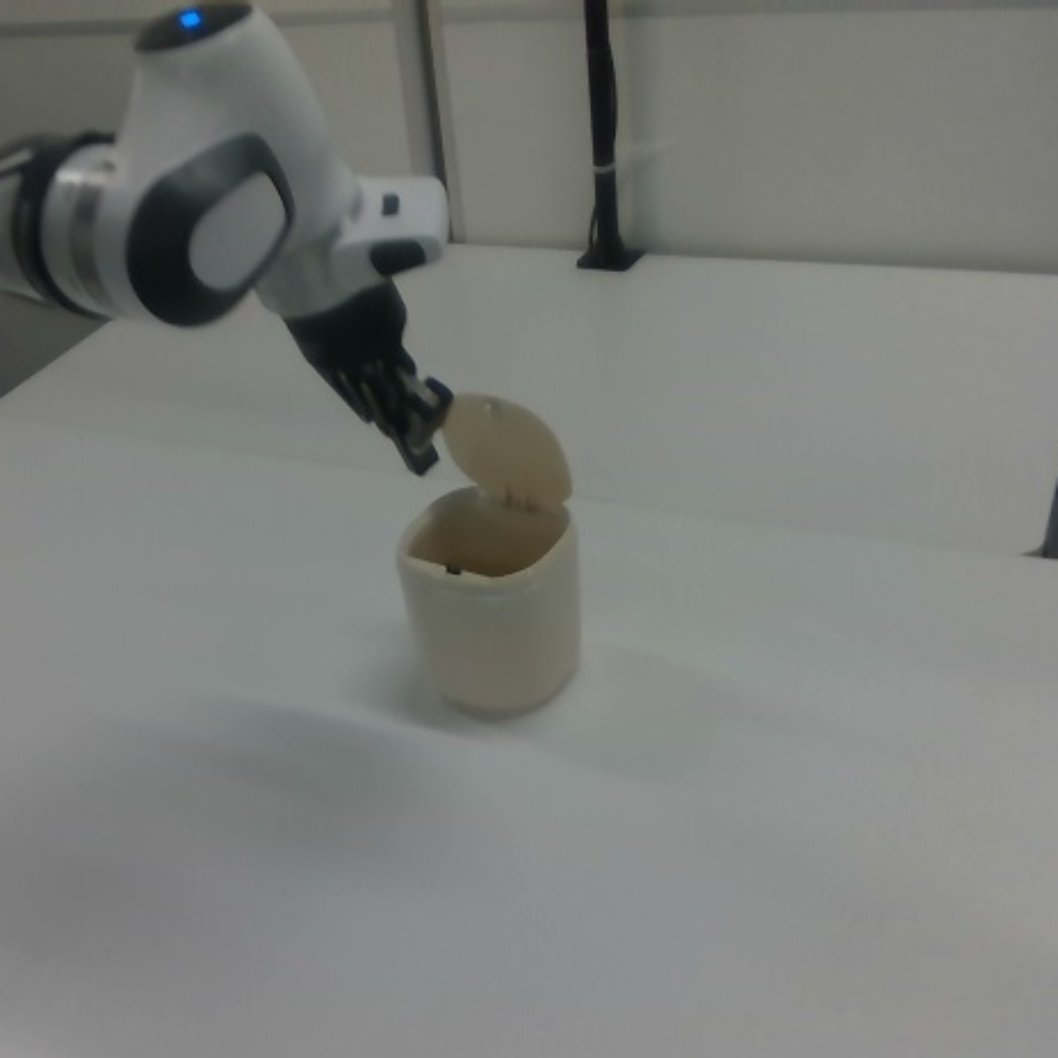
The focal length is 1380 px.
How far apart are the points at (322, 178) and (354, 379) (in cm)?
16.8
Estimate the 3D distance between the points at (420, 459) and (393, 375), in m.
0.10
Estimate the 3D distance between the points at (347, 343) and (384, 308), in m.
0.03
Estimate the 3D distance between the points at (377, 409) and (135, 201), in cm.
26.2
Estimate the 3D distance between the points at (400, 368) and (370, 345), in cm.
3.2
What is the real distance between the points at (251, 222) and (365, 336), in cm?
14.4
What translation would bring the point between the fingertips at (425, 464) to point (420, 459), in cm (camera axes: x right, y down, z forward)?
-0.3, -0.2, -2.3
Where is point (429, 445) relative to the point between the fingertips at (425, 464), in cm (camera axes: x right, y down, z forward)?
0.3, -1.1, -2.5
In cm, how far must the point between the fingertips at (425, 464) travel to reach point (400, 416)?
6.7
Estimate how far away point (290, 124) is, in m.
0.76
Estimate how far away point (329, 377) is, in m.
0.97
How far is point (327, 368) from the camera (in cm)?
88.3
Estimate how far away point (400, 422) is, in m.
0.94
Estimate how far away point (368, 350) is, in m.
0.87
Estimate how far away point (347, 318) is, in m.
0.85
